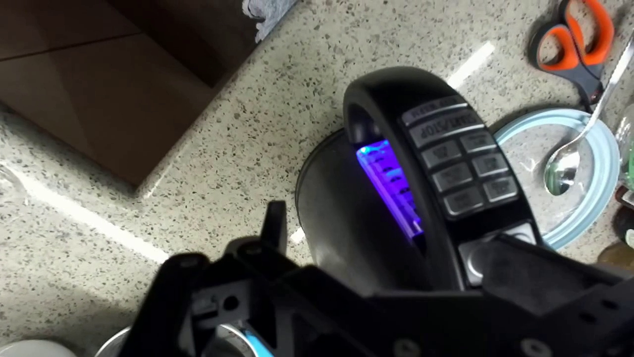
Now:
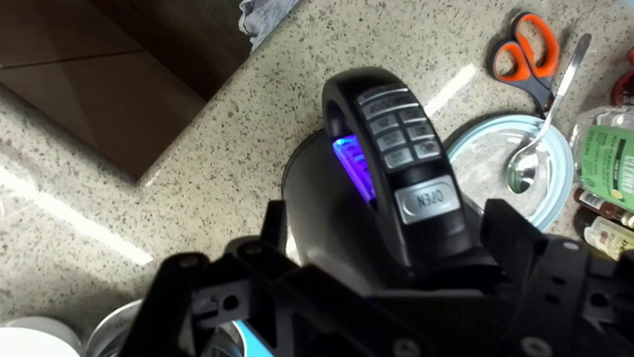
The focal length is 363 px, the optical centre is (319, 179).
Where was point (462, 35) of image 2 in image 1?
[502, 18]
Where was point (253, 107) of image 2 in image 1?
[263, 107]
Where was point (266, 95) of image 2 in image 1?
[277, 93]
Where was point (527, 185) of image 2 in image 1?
[566, 187]
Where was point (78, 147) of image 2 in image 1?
[66, 156]
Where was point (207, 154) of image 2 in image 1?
[211, 161]
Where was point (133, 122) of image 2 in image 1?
[130, 118]
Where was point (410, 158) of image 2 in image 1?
[479, 202]
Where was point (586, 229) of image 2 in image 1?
[629, 231]
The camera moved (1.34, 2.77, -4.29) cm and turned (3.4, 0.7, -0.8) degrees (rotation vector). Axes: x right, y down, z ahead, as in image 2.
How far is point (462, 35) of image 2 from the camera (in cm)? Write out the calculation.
Same point in image 1: (502, 18)
Lens distortion: small
With the camera's turn undone = (502, 18) rotated by (-3.4, -0.7, 0.8) degrees = (494, 46)
Shift in x = 494 - 462 = 32 px
Pixels from centre = 494 - 319 = 175 px
Depth = (focal length × move right - pixels from centre × move ahead) / shift = (363 × 1.34 - 175 × (-4.29)) / 32 = (486.42 - (-750.75)) / 32 = 1237.17 / 32 = 38.7 cm
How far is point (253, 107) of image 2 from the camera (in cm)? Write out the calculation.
Same point in image 1: (263, 107)
Lens distortion: small
With the camera's turn undone = (263, 107) rotated by (-3.4, -0.7, 0.8) degrees = (260, 128)
Shift in y = 128 - 107 = 21 px
Pixels from centre = 128 - 179 = -51 px
Depth = (focal length × move down - pixels from centre × move ahead) / shift = (363 × 2.77 - (-51) × (-4.29)) / 21 = (1005.51 - 218.79) / 21 = 786.72 / 21 = 37.5 cm
